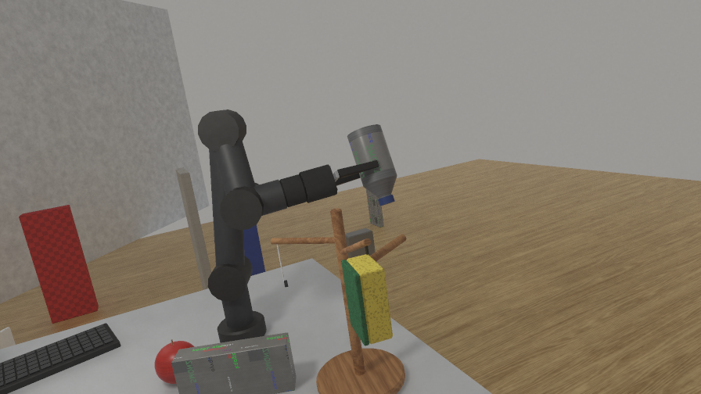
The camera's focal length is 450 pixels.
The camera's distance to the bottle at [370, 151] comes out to 33 in.
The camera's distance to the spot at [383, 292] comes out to 19 in.
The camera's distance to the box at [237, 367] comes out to 28 in.
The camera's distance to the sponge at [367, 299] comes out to 19 in.
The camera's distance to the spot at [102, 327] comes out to 40 in.
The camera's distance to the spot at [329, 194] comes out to 32 in.
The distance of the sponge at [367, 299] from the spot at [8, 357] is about 37 in.
